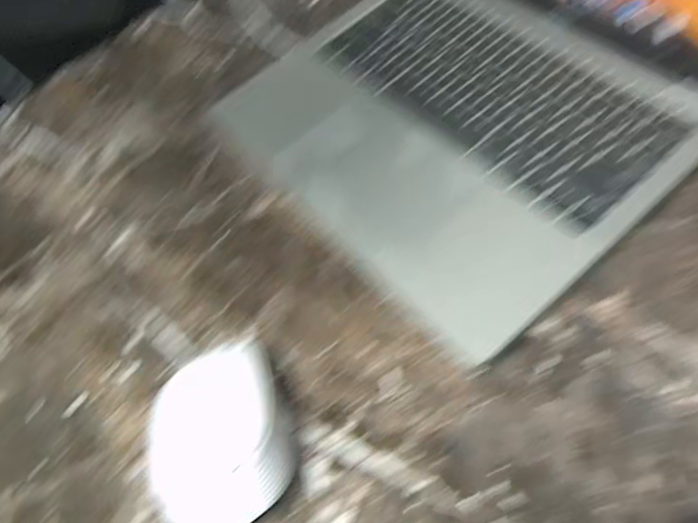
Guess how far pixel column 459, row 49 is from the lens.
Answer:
464 millimetres
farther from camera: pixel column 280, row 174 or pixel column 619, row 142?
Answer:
Pixel column 280, row 174
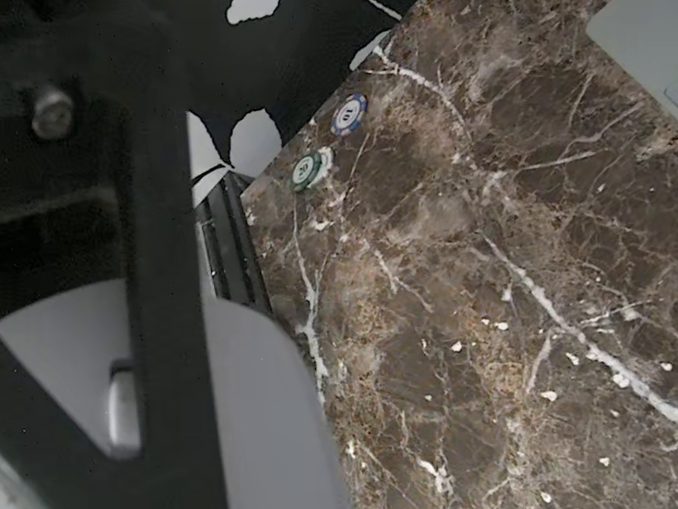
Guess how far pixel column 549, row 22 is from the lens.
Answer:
548 millimetres
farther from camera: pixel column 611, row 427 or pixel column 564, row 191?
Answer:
Pixel column 564, row 191
